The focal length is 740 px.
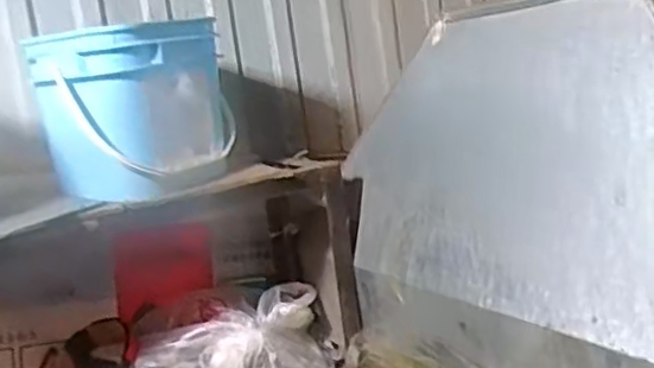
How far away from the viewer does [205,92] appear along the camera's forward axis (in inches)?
38.73

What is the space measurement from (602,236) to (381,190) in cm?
39.1

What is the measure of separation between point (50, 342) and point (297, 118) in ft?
1.759

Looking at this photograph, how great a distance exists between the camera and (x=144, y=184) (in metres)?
1.161

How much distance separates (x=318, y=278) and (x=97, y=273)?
1.092 feet

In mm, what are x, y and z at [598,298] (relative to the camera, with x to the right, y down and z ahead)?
(242, 102, 665)

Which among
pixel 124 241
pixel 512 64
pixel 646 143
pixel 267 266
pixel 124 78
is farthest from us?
pixel 267 266

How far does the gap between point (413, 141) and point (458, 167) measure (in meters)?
0.110

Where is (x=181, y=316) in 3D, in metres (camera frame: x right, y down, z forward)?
(-0.211, 0.191, 1.074)

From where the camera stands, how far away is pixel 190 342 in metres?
1.015

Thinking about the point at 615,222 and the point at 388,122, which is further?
the point at 388,122

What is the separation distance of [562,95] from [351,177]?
0.385m

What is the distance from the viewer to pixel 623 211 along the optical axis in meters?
0.662

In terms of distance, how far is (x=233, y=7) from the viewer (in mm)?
1241

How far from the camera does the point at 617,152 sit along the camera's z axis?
675 mm

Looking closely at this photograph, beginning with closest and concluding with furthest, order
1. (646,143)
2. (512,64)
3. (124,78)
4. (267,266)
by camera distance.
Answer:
(646,143) < (512,64) < (124,78) < (267,266)

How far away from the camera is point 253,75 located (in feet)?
4.110

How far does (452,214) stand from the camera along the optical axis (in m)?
0.874

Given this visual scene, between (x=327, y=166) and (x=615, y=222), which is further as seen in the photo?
(x=327, y=166)

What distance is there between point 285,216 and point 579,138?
0.597 m

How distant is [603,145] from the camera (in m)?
0.692

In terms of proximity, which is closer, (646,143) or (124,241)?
(646,143)

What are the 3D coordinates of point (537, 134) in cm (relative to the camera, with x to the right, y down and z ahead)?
(22.0, -5.2, 78.1)
